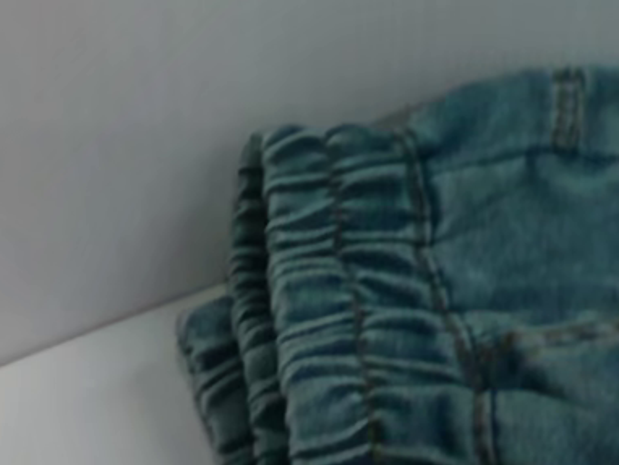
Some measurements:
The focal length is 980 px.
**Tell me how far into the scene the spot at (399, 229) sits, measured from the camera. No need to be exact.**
roughly 27 cm

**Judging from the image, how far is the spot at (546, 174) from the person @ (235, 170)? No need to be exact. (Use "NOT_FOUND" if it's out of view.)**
NOT_FOUND

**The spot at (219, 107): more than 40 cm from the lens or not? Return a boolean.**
false

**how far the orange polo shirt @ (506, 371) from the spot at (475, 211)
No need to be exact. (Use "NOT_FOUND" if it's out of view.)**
NOT_FOUND

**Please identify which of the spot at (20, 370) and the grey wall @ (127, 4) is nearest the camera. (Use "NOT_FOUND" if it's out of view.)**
the grey wall @ (127, 4)

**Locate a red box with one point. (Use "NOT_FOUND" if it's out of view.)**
NOT_FOUND

